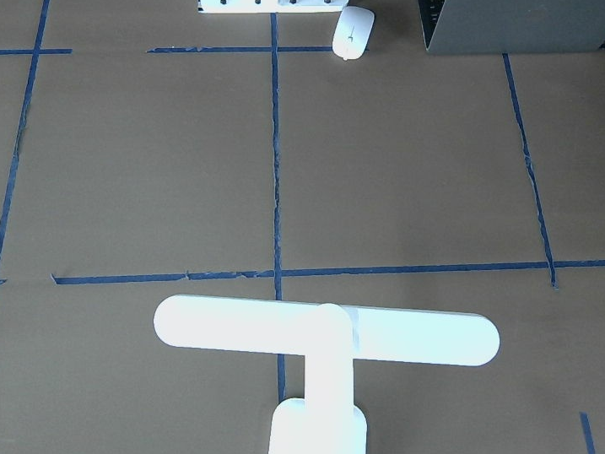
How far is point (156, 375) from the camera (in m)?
0.774
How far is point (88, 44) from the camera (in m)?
0.982
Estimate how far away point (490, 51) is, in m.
1.003
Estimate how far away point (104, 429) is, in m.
0.747
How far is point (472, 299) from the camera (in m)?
0.836
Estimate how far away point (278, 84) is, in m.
0.965
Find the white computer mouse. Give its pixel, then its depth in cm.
(353, 29), 99.2 cm
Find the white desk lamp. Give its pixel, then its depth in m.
(316, 445), 0.423 m
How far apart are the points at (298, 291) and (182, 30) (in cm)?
50.6
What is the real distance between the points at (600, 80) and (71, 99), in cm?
88.9
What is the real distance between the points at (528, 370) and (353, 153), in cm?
40.5
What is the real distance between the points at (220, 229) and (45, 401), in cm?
32.0
